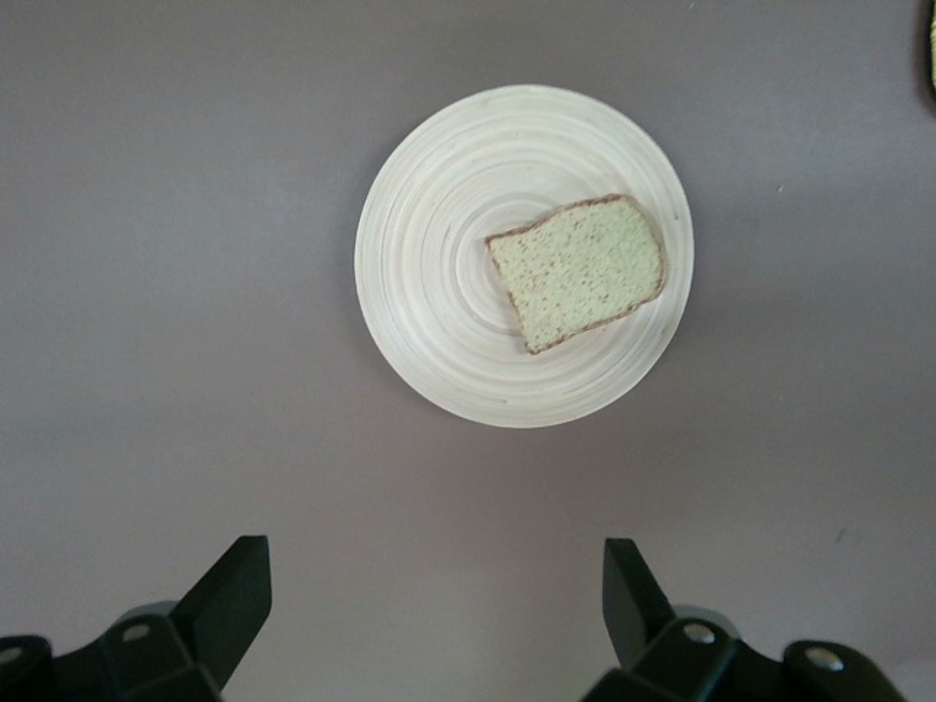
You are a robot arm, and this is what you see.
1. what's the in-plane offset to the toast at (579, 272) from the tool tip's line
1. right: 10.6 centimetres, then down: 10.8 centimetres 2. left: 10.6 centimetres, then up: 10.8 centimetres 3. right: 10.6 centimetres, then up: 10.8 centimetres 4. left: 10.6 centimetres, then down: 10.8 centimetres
3. right: 10.6 centimetres, then up: 10.8 centimetres
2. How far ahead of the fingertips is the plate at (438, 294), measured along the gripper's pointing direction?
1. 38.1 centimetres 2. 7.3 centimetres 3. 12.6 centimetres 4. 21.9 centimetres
1. 38.1 centimetres
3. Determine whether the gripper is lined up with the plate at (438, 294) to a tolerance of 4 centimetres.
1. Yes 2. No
2. No
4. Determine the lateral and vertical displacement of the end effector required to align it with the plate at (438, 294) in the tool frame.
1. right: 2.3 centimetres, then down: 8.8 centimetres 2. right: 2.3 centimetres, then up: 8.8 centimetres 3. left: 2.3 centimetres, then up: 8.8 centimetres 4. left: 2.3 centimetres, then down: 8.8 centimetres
3. left: 2.3 centimetres, then up: 8.8 centimetres
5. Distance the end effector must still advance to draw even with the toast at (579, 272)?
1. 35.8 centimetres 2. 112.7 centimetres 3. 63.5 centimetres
1. 35.8 centimetres
